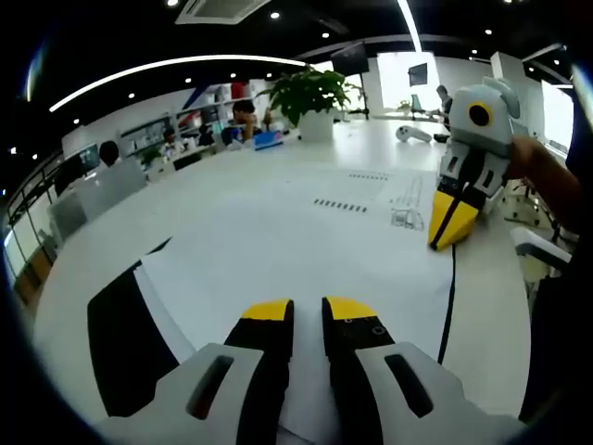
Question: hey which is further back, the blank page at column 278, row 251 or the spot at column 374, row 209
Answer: the spot at column 374, row 209

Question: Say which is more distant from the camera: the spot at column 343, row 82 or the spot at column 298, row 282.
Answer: the spot at column 343, row 82

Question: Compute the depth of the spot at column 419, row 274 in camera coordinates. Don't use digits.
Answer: twelve centimetres

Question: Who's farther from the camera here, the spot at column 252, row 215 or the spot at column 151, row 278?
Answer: the spot at column 252, row 215

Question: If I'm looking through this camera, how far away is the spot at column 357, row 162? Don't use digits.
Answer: forty centimetres

